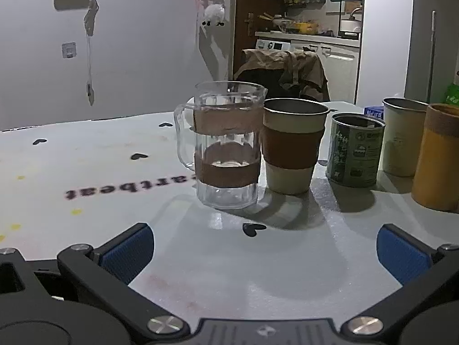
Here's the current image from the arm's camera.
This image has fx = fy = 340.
- Suppose the brown cup near (451,128) gets bumped rightward in the photo. Does that move it toward the centre?
[A] no
[B] yes
- [A]
- If I'm facing the camera, should I look to my right or left of the beige cup near (292,134) to find the brown cup near (451,128)?
[A] right
[B] left
- [B]
